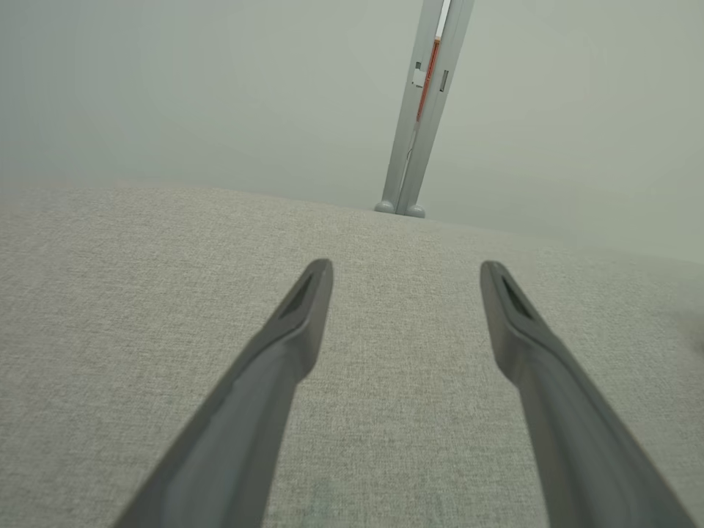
Question: Measure the straight-line distance from the upright grey metal post at pixel column 418, row 110 to the pale grey-green wall at pixel column 146, row 88.
Answer: 17.8 inches

Question: I need to know which of the point at column 606, row 224 and the upright grey metal post at pixel column 418, row 110 is farther from the camera.
Answer: the point at column 606, row 224

Question: How far away from the viewer does the pale grey-green wall at pixel column 146, row 88 sit?
Answer: 23.7 inches

Question: Is the point at column 339, row 507 nearer the camera than the point at column 466, row 258 is? Yes or no?
Answer: yes

Question: Which of these is closer to the viewer: the point at column 248, row 83 or the point at column 563, row 205?
Answer: the point at column 248, row 83

